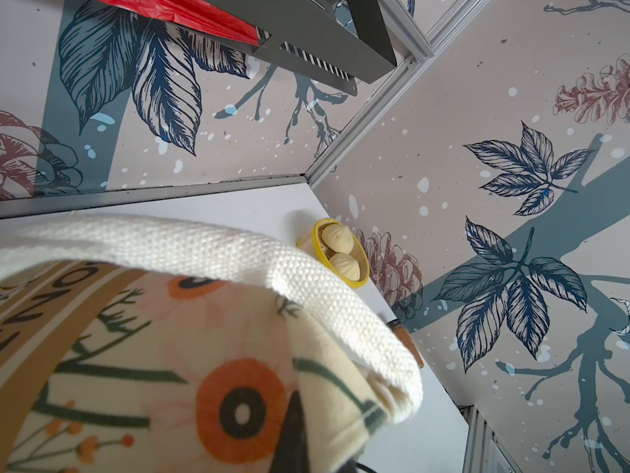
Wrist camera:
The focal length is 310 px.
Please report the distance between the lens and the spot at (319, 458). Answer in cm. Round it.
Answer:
7 centimeters.
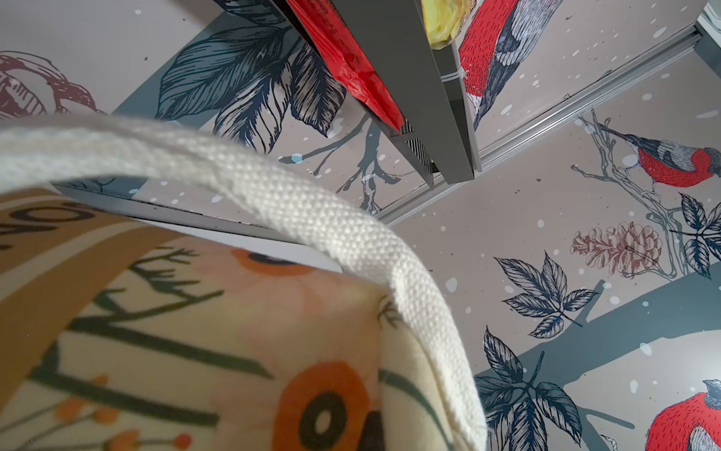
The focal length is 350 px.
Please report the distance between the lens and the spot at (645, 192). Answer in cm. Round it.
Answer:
72 centimeters.
